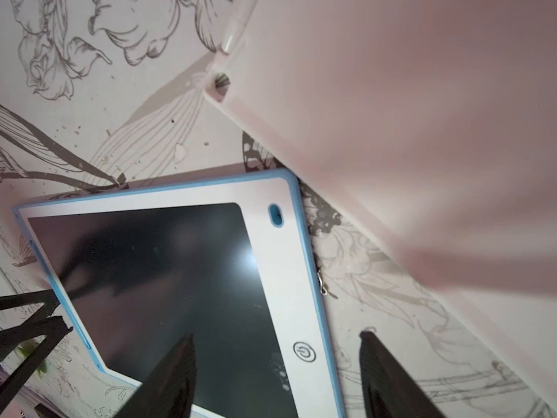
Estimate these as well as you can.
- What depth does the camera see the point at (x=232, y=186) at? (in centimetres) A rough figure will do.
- Roughly 12 centimetres from the viewpoint.
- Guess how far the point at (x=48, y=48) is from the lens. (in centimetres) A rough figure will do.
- Depth: 14 centimetres.
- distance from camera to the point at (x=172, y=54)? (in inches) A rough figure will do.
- 4 inches from the camera.
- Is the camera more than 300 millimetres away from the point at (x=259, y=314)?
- nope
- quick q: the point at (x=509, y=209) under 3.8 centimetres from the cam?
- nope
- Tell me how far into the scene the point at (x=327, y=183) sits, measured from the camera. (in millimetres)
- 105 millimetres from the camera.
